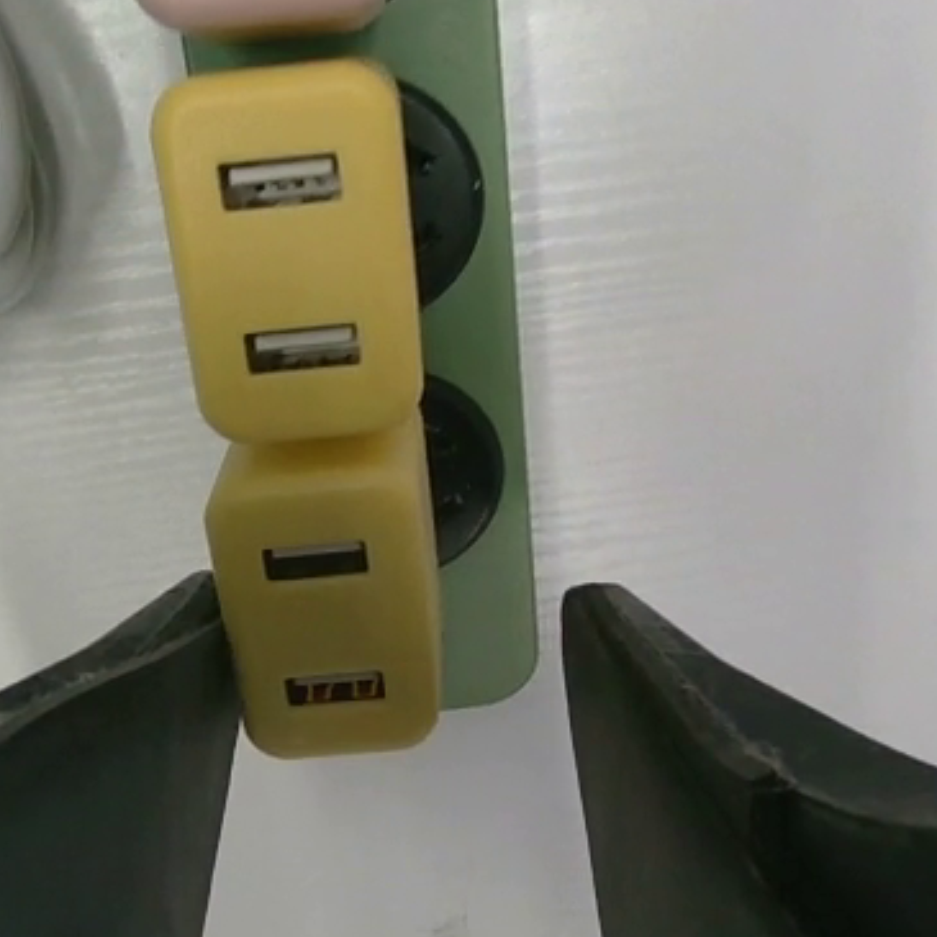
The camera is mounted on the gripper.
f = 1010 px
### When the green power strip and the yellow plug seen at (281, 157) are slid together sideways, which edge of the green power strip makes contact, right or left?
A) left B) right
A

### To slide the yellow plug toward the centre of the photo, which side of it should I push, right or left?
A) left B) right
A

